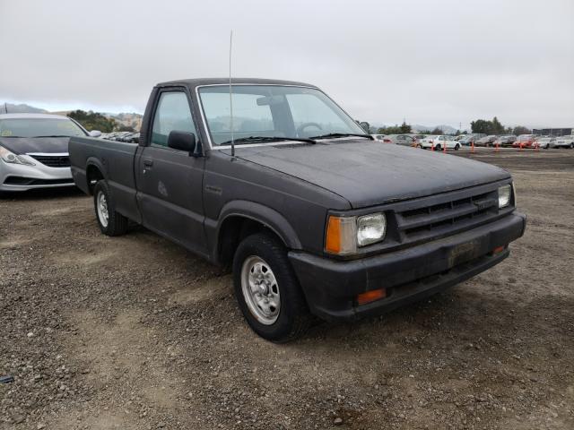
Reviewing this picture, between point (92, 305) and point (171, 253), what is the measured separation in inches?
52.9

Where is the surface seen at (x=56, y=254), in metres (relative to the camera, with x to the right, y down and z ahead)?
(-2.62, 0.45, 4.88)

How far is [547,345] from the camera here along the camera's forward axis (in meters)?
2.91

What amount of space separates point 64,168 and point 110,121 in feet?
220

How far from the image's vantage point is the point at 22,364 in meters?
2.74

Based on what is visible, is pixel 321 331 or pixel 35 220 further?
pixel 35 220

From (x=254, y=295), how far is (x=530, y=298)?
7.65ft

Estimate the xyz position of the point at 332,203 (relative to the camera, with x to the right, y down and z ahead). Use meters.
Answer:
(0.25, -0.06, 2.36)

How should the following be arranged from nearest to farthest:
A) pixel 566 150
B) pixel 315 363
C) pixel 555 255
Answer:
1. pixel 315 363
2. pixel 555 255
3. pixel 566 150

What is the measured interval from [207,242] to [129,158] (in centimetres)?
176

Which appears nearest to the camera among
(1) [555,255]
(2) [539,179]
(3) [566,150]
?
(1) [555,255]

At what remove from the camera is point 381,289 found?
8.21 feet

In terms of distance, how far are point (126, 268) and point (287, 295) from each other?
8.02 feet

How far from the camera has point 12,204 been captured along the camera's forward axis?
302 inches

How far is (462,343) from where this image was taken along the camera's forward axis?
2.95m

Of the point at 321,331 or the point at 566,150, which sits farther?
the point at 566,150

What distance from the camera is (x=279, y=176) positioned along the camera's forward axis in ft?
8.87

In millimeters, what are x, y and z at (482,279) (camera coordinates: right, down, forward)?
(1833, 602, 4043)

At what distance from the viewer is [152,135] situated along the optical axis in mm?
4254

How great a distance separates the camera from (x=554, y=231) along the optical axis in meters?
5.70

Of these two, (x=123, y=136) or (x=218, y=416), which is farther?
(x=123, y=136)

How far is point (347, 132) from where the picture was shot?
13.4 ft

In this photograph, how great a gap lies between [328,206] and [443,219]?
824mm
